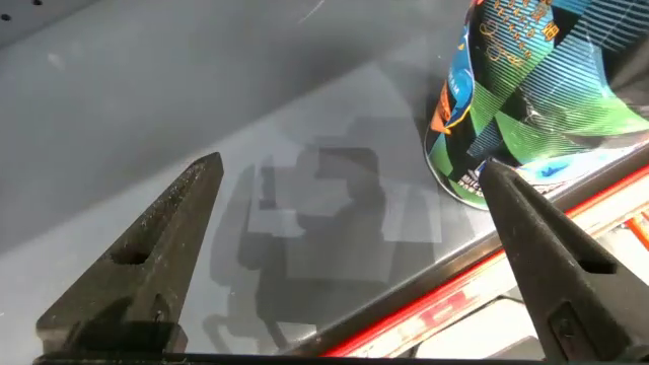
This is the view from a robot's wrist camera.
What's the distance from my viewpoint to the surface at (572, 283)? A rough figure will do. Spell it out.
Eight centimetres
Range to the surface at (422, 124)? A rough figure will do. Spell it out.
Nineteen centimetres
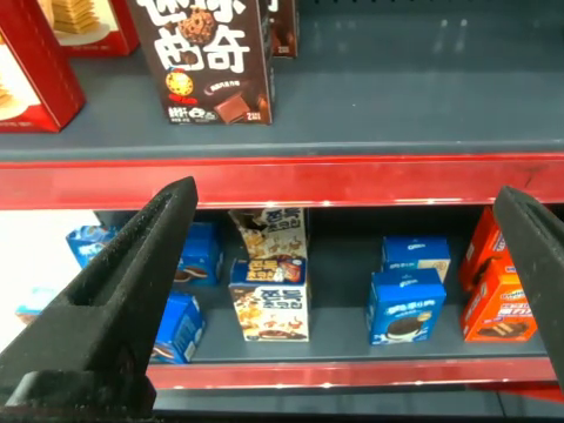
What's the distance from my viewpoint to the surface at (54, 181)? A rough figure will do. Spell it out.
Thirty-two centimetres
Range to the surface at (210, 369)? A rough figure will do. Spell it out.
Sixty-one centimetres
